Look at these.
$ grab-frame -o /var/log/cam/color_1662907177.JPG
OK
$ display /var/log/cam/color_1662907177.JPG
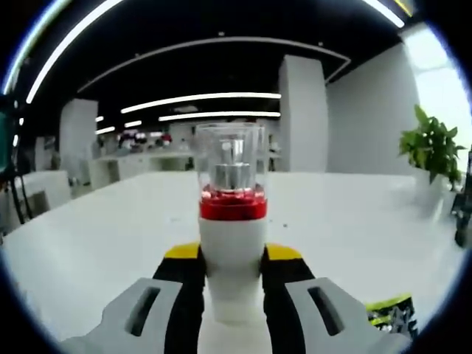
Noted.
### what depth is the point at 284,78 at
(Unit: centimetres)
231 cm

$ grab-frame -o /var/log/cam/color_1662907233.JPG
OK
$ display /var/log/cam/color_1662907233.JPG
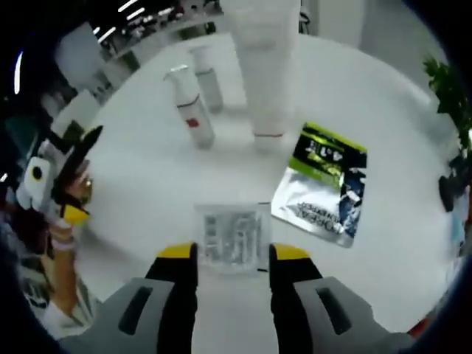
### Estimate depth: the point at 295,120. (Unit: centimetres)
24 cm

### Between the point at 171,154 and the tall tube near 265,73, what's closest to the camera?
The tall tube near 265,73

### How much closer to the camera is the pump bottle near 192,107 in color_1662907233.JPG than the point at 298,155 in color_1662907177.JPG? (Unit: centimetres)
222 cm

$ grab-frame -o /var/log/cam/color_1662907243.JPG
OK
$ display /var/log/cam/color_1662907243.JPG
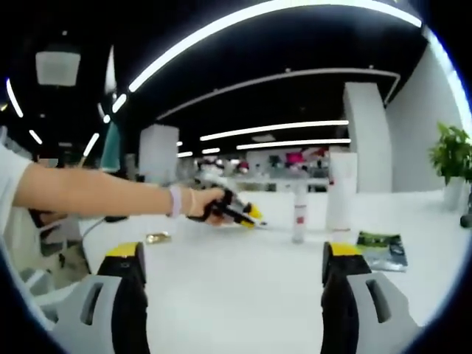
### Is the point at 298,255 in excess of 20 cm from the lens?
Yes

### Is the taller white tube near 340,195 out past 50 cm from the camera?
No

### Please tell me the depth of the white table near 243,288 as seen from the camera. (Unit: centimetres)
17 cm

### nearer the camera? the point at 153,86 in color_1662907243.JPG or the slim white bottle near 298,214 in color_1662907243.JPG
The slim white bottle near 298,214 in color_1662907243.JPG

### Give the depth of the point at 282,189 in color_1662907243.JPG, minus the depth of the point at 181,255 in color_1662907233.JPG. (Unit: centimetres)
239 cm

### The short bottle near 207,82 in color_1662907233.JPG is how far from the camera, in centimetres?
22 cm

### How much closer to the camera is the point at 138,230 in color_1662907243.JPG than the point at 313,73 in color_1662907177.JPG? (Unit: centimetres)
165 cm

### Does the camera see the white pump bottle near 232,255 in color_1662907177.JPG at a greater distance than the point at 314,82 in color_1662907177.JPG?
No

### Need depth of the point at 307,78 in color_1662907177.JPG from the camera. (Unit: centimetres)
206 cm

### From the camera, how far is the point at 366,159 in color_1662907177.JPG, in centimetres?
188 cm

